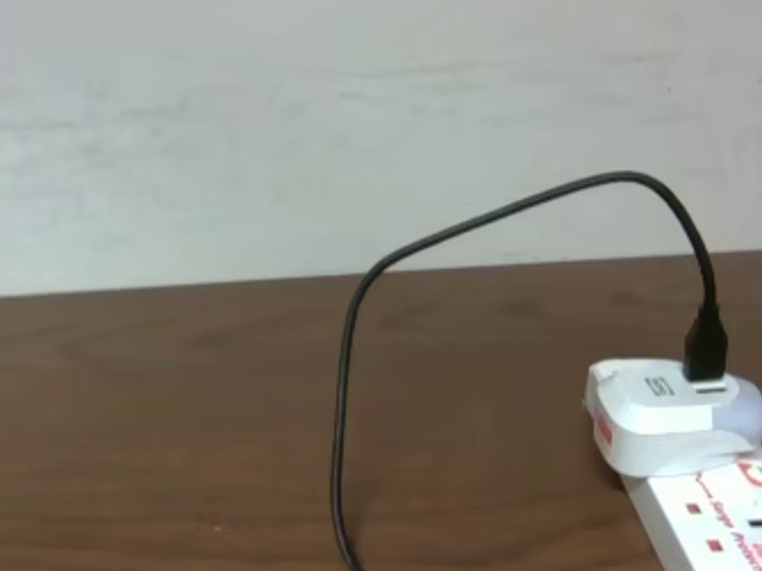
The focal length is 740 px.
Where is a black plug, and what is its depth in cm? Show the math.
Pixel: (706, 346)
Endpoints: (706, 303), (706, 381)
Apparent span = 381 - 303 = 78 px
Actual span ≈ 3.4 cm
Depth = focal length × actual span / apparent span = 740 × 3.4 / 78 = 32.3 cm
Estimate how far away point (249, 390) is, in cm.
46.7
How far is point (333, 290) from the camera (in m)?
0.585
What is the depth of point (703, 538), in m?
0.294
